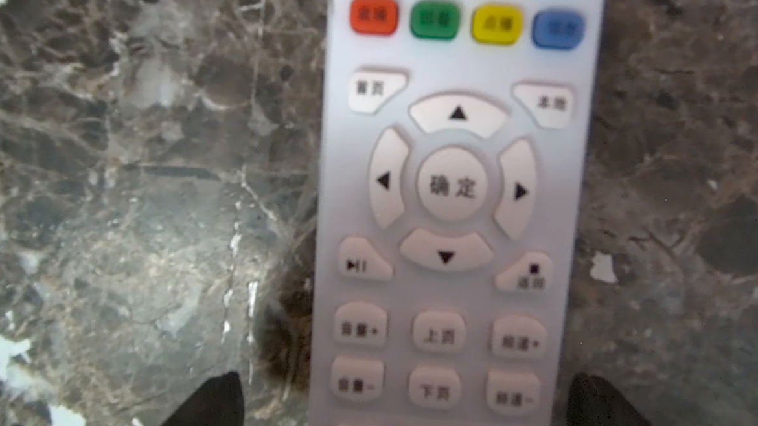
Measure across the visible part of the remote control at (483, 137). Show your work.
Physical span ≈ 4.6 cm
Opposite edges: (323, 130), (585, 143)
Span in the image = √((585 - 323)² + (143 - 130)²) = 262 px
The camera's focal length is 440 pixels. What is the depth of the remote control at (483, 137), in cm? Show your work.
Depth = focal length · physical span / span in the image = 440 · 4.6 / 262 = 7.7 cm
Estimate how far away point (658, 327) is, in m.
0.104
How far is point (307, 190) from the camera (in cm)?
10.0
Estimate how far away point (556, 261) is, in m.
0.078
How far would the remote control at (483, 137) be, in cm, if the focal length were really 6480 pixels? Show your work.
Depth = focal length · physical span / span in the image = 6480 · 4.6 / 262 = 113.8 cm
